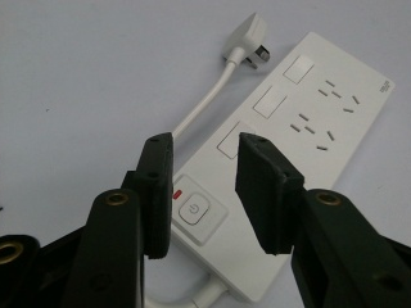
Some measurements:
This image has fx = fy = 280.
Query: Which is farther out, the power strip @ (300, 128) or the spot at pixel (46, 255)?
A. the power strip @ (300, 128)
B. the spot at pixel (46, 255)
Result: A. the power strip @ (300, 128)
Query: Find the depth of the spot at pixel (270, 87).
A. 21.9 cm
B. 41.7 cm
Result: A. 21.9 cm
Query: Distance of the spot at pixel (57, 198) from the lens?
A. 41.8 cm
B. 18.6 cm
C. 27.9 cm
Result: B. 18.6 cm
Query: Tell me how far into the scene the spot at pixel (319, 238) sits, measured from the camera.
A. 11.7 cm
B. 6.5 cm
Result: B. 6.5 cm
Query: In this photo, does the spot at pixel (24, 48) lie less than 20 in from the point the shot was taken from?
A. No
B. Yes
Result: B. Yes
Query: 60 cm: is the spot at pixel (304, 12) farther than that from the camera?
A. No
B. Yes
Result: A. No
